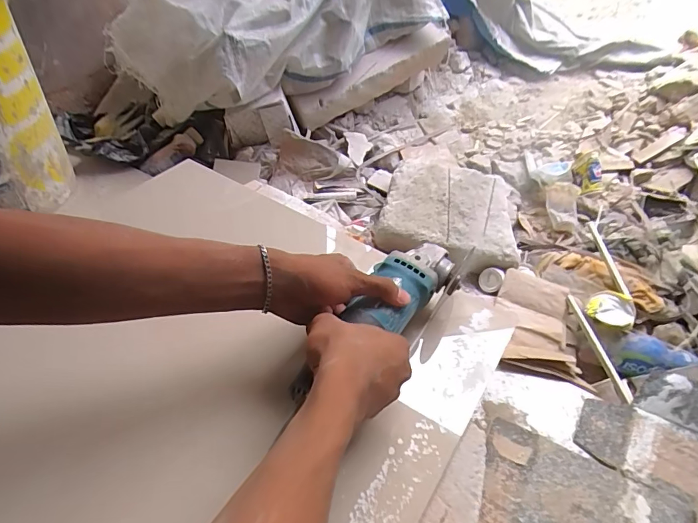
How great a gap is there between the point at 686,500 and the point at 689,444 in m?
0.062

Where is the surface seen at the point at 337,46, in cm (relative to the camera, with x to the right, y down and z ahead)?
(-2.6, -45.1, 90.4)

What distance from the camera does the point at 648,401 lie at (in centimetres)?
53.2

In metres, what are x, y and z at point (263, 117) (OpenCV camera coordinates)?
(-0.182, -0.305, 0.910)

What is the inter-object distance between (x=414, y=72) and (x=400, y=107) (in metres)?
0.092

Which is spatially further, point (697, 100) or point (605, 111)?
point (605, 111)

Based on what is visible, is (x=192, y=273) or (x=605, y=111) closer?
(x=192, y=273)

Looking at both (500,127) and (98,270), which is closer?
(98,270)

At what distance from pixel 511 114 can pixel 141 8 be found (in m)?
0.897

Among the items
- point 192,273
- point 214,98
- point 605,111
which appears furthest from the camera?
point 605,111

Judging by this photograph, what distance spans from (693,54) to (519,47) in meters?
0.451

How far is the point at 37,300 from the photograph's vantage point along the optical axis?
1.049 ft

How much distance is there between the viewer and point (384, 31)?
1.015 metres

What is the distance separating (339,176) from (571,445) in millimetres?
655

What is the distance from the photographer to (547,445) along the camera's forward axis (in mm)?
518

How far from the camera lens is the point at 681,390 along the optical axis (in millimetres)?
521

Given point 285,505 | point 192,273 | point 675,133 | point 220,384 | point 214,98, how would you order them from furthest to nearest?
1. point 675,133
2. point 214,98
3. point 220,384
4. point 192,273
5. point 285,505

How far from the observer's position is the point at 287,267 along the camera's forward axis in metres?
0.417

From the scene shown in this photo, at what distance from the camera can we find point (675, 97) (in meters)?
1.074

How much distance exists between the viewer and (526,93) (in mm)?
1217

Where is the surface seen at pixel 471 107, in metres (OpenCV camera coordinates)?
(0.325, -0.410, 1.162)

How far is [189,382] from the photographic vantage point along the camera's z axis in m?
0.472

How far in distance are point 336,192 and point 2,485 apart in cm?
69.0
